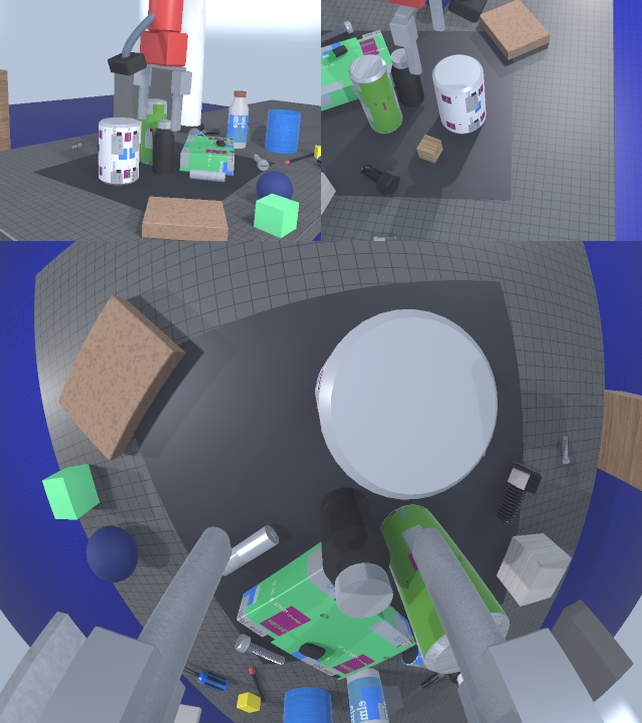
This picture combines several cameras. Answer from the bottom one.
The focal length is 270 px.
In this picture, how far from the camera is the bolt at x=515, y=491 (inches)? 8.1 inches.
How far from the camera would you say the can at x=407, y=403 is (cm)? 8.9 centimetres.
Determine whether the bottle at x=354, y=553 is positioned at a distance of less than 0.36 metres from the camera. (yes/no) Yes.
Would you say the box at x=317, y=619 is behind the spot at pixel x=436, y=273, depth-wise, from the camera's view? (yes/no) Yes.
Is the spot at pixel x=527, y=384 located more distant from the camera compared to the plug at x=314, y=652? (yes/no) No.
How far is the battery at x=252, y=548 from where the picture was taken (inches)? 8.6 inches.
